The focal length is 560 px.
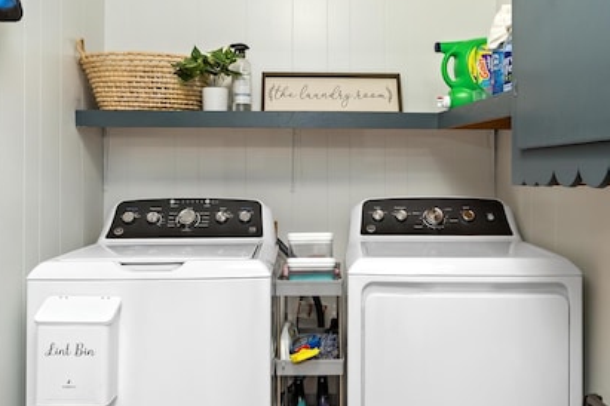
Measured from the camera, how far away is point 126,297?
1395mm

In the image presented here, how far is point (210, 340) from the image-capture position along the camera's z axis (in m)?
1.39

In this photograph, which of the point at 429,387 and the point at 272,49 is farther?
the point at 272,49

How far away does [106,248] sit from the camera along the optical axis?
5.78 feet

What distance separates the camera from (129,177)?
2.16 meters

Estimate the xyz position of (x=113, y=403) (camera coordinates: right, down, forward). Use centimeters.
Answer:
(-45, 48, 138)

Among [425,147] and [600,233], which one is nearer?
[600,233]

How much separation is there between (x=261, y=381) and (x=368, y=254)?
454 millimetres

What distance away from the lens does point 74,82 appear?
1.88 metres

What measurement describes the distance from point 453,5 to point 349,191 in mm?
826

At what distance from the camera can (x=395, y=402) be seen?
141 cm

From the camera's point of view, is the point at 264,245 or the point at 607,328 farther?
the point at 264,245

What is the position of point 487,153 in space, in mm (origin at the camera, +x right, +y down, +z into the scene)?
(715, -195, 2166)

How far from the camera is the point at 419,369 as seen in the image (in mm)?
1401

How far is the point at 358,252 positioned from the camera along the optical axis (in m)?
1.60

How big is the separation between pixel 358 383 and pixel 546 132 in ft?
2.58

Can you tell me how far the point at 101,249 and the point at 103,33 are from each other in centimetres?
89

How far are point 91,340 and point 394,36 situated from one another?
4.93 feet

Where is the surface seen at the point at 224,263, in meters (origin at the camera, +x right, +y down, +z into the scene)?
(-0.20, 0.15, 1.42)

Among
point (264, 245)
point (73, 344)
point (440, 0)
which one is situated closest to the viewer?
point (73, 344)

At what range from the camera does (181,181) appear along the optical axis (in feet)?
7.11

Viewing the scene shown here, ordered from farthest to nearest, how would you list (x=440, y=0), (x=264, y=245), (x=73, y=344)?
(x=440, y=0), (x=264, y=245), (x=73, y=344)

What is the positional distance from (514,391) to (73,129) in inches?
60.0
